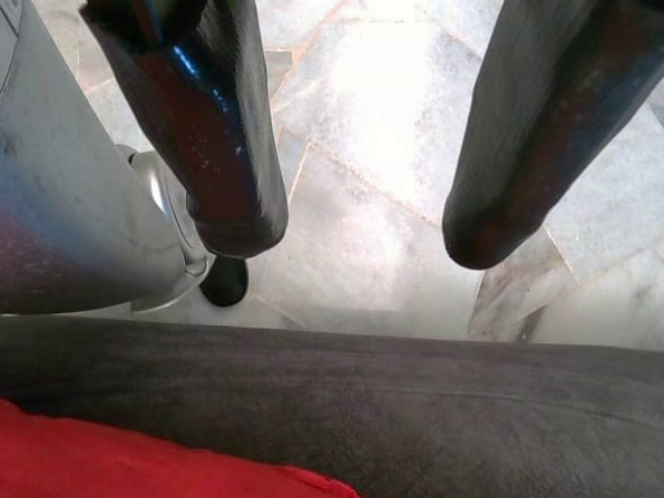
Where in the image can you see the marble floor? (392, 125)
